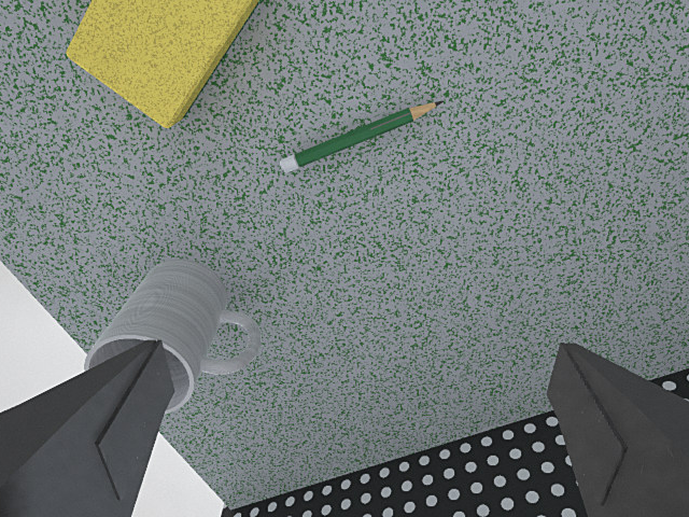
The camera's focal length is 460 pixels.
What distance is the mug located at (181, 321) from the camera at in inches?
Around 12.4 inches
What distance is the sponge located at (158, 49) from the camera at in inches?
Around 10.8 inches
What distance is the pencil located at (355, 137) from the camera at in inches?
Around 12.6 inches
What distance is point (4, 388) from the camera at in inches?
Around 53.0 inches
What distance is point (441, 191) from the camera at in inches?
Around 13.8 inches
